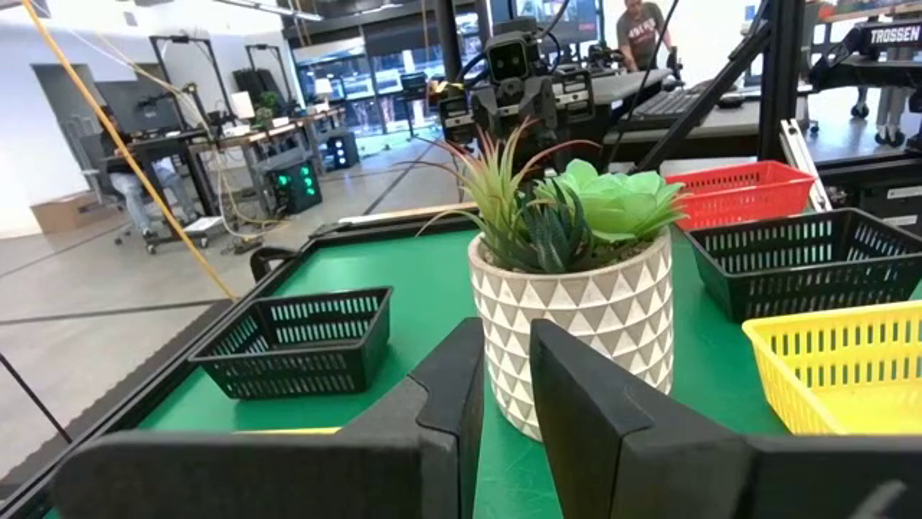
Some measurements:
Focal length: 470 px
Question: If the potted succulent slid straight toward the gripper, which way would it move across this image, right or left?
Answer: left

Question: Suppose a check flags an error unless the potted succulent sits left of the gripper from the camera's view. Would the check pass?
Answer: no

